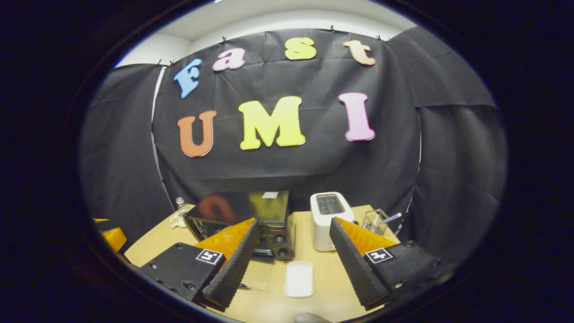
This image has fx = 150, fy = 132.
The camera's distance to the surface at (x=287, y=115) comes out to 73.3cm.
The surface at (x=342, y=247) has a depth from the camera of 9.5cm.
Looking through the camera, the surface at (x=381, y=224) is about 38.2cm away.
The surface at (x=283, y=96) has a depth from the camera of 71.6cm.
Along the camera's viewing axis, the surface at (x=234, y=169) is 79.3cm out.
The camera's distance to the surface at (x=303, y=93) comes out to 70.0cm.
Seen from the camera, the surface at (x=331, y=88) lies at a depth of 66.8cm.
